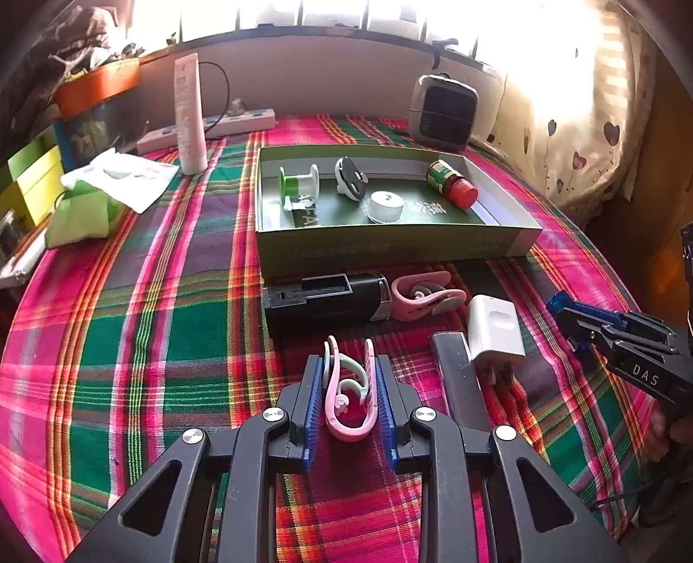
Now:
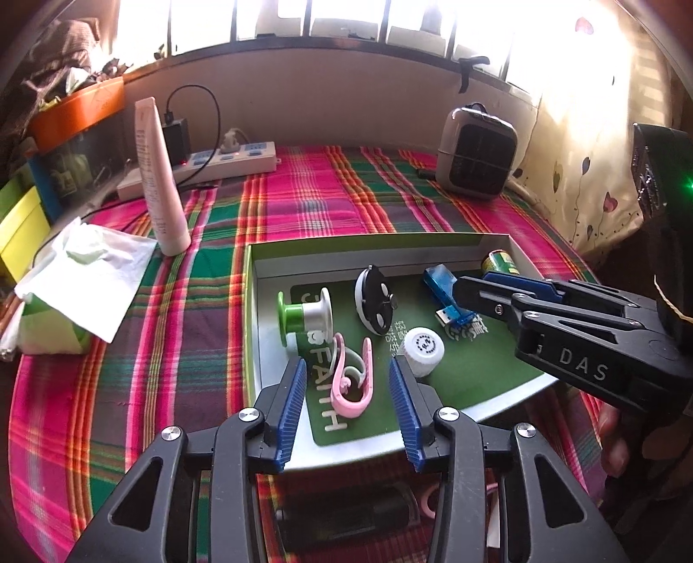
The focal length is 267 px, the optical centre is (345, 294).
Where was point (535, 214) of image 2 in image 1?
[503, 166]
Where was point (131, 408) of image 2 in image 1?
[148, 257]
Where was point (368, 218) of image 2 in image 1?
hidden
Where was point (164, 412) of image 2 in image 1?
[178, 253]
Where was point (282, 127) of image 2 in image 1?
[279, 100]
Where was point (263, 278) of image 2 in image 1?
[266, 178]
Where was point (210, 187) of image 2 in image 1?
[220, 139]
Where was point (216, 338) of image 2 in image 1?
[228, 208]
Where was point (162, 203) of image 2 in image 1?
[191, 129]
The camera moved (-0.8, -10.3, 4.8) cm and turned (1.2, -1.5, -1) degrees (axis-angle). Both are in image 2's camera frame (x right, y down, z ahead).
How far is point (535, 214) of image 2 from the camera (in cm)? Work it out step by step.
Match in image 1: (503, 166)
Lens distortion: too large to triangulate
Depth by eye ≈ 37.8 cm
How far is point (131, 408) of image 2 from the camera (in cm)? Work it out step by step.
Match in image 1: (148, 257)
Lens distortion: too large to triangulate
Depth by eye ≈ 12.1 cm
